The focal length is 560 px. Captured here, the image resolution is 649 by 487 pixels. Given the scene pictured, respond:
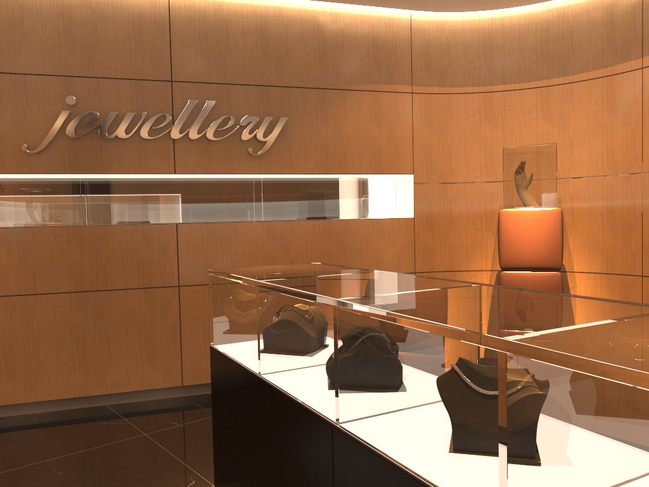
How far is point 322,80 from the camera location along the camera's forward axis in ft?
16.2

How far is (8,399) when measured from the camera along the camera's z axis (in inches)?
168

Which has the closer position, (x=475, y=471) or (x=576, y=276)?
(x=475, y=471)

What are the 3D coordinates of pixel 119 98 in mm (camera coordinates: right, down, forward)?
(-1616, -1142, 4430)

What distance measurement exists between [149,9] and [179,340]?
2.67 metres

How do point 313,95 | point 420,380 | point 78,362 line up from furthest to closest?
point 313,95, point 78,362, point 420,380

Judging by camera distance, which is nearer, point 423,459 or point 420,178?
point 423,459

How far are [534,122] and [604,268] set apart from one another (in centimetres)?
144

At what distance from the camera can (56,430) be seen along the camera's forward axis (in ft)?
13.1

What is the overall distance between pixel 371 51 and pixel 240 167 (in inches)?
62.8

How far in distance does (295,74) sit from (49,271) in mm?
2564

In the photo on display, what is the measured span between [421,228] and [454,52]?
5.46ft

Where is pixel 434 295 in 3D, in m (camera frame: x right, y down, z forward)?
(0.33, 0.15, 1.67)

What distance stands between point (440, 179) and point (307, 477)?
3877mm

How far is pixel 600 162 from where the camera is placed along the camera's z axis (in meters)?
4.80

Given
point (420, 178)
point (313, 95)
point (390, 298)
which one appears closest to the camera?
point (390, 298)

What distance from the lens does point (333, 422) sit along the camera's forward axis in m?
1.67

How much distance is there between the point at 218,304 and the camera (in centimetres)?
262

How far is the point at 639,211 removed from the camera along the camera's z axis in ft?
14.9

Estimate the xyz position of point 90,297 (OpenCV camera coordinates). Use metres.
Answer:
(-1.84, 0.43, 4.42)

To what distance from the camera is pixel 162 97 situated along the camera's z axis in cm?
453

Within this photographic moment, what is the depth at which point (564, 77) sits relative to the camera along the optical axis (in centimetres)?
496

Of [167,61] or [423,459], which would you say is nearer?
[423,459]
